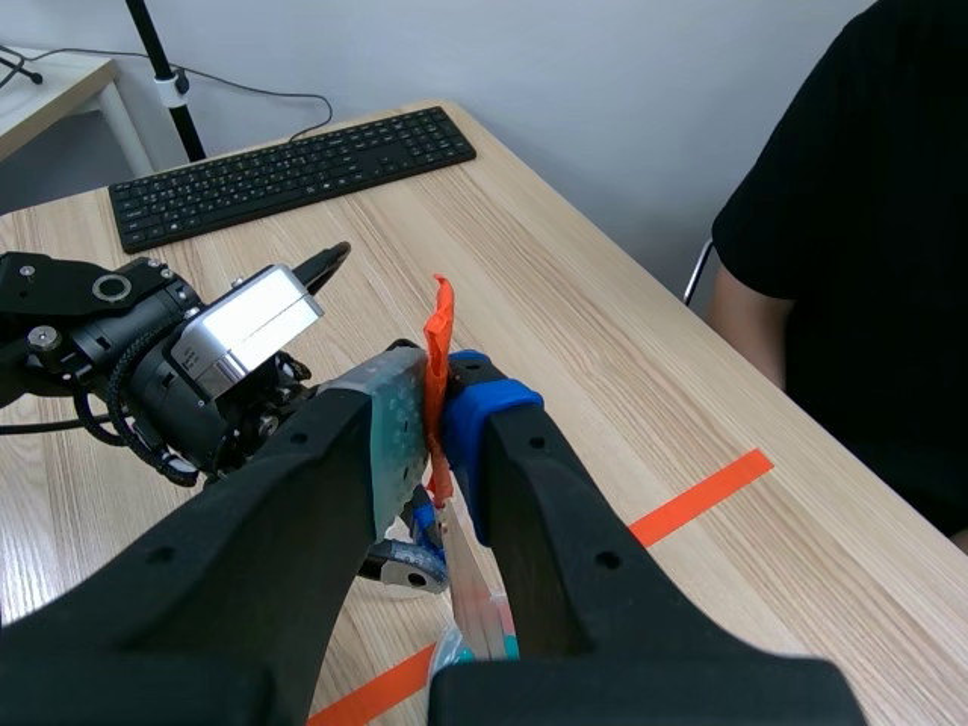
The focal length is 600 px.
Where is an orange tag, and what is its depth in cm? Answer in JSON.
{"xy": [434, 400], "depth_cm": 12.4}
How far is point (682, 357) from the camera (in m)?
0.557
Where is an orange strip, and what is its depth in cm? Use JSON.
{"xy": [404, 679], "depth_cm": 37.7}
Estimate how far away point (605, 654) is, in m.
0.054
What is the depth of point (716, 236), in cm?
63.3
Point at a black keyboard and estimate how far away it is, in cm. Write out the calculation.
Position in the image: (167, 207)
Opposite edges: (117, 220), (458, 132)
Size in the image = sqrt((458 - 117)**2 + (220 - 132)**2) = 352 px
Real size ~ 41.6 cm
Distance from the camera = focal length * real size / size in the image = 600 * 41.6 / 352 = 70.9 cm
